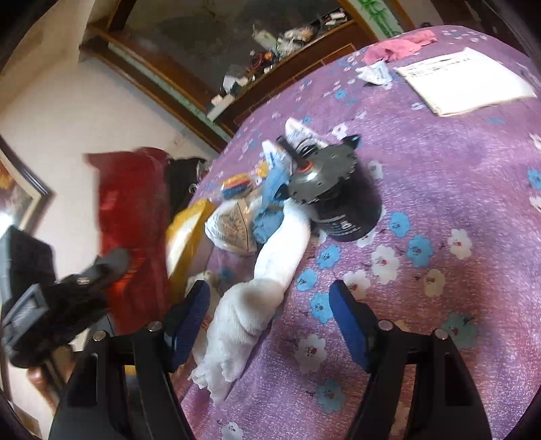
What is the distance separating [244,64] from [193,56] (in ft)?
1.45

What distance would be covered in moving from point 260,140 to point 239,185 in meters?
0.26

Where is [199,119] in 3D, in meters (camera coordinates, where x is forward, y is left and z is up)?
(1.562, 0.613, 0.936)

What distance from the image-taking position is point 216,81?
125.1 centimetres

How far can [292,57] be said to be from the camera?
843 mm

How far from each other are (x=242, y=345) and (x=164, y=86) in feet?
6.29

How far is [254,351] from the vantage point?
152 millimetres

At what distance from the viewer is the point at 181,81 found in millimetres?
1193

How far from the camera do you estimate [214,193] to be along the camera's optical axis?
0.46 meters

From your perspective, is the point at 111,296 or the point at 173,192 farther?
the point at 173,192

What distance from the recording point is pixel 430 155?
128mm

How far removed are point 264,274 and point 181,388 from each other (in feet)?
0.61

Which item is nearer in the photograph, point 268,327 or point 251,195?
point 268,327

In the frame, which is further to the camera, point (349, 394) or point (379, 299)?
point (379, 299)

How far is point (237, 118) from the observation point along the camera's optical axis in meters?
1.33

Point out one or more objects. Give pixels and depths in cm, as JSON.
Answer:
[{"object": "white towel", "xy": [257, 291], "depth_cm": 15.0}]

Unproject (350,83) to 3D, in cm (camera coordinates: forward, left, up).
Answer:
(31.6, -15.9, 28.4)

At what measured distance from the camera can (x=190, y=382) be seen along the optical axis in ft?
0.57
